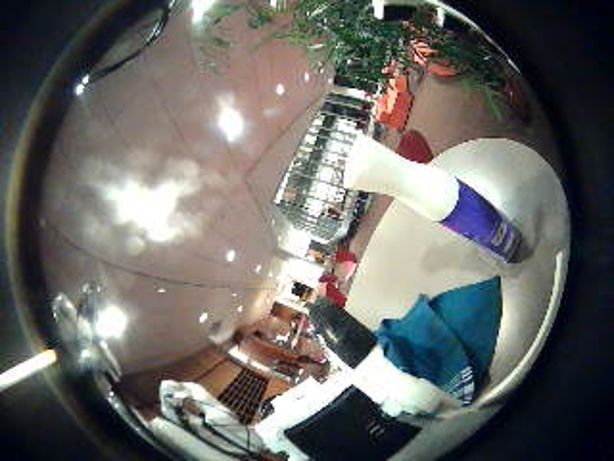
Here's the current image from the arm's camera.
closer to camera (pixel [359, 289] vs pixel [221, 158]): pixel [359, 289]
direct distance pixel [254, 166]–pixel [263, 302]: 18 feet
farther target (pixel [283, 148], pixel [254, 166]): pixel [283, 148]
range to pixel [263, 302]: 19 feet
farther-by pixel [252, 262] vs pixel [221, 154]: 7 feet
measured distance pixel [283, 148] to pixel [359, 289]: 14 feet
